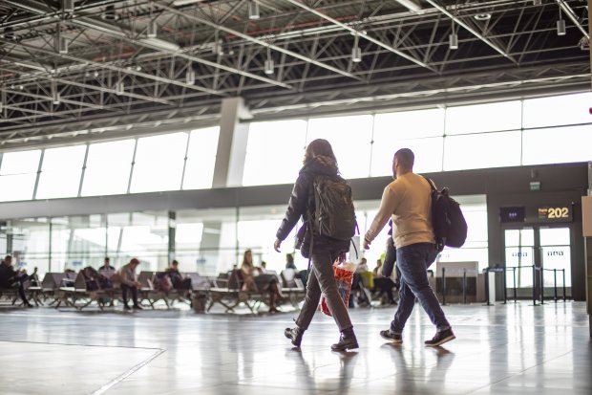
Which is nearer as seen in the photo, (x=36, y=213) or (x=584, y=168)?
(x=584, y=168)

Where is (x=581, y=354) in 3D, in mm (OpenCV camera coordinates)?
(1896, 1038, 5578)

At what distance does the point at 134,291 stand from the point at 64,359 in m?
13.2

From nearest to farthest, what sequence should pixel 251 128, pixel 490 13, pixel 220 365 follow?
pixel 220 365 < pixel 490 13 < pixel 251 128

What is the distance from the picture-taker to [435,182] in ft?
74.2

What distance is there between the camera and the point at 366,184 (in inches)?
930

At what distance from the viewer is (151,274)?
66.4 feet

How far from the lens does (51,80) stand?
961 inches

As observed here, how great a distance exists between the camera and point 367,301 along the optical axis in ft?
61.8

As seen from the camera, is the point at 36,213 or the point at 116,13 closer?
the point at 116,13

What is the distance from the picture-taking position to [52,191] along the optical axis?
30.2m

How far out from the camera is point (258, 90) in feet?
84.5

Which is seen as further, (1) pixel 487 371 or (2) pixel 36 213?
(2) pixel 36 213

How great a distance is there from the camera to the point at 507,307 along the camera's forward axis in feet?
52.6

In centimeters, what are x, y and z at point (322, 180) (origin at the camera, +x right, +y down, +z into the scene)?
(19, -13, 618)

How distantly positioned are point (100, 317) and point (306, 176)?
27.6ft

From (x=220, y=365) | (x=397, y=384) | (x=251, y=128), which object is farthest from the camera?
(x=251, y=128)

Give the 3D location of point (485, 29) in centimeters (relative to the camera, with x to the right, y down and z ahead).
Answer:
(423, -375, 1878)

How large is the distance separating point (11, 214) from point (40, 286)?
9.06 metres

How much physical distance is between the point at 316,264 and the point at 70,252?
24.6m

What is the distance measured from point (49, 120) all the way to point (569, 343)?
87.9 ft

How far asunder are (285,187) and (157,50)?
5.69 m

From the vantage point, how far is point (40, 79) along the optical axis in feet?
83.8
